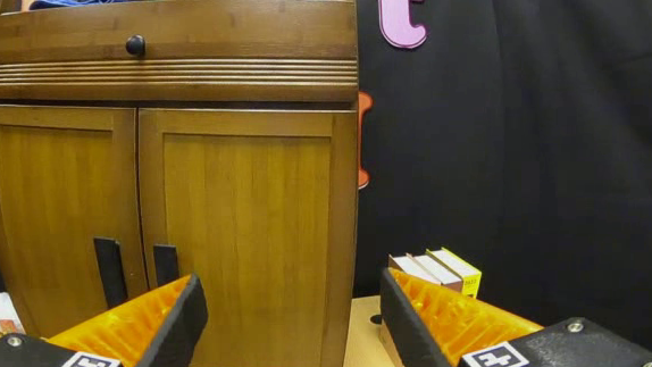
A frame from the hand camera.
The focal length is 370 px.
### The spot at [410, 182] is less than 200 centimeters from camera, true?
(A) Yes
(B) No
A

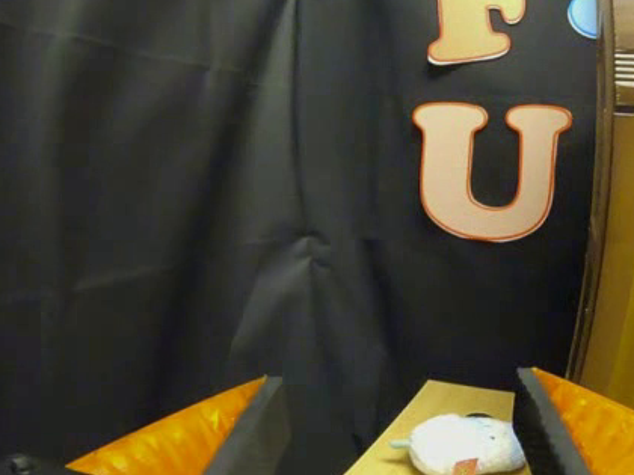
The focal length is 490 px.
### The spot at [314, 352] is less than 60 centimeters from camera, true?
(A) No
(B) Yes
A

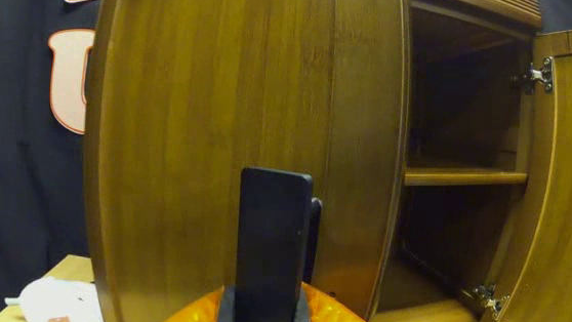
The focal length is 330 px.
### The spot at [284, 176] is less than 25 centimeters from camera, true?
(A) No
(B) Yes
B

